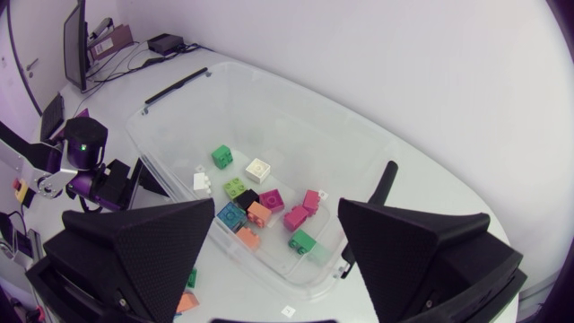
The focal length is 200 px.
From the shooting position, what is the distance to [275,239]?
0.967 ft

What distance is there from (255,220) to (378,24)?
45.8cm

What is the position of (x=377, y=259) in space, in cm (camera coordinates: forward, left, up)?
(6.4, -3.8, -4.2)

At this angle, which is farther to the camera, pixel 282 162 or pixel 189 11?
pixel 189 11

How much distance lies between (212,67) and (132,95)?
1.600 ft

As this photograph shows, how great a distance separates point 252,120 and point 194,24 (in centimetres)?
74.9

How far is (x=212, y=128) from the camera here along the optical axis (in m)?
0.33

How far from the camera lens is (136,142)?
0.594ft

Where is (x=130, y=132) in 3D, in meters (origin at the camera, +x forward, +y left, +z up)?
(0.191, 0.172, 0.022)

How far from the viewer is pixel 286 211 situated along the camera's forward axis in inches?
12.87

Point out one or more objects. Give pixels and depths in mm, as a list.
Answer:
- container (270, 117): 298 mm
- black latch handle (177, 86): 243 mm

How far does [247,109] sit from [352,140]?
17.6 cm

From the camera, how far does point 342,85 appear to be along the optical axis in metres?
0.50

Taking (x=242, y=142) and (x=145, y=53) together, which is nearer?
(x=242, y=142)

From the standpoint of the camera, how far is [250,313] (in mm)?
217

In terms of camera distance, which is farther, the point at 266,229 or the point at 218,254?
the point at 266,229

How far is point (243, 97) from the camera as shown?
0.31 m

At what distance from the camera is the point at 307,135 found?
0.27 metres
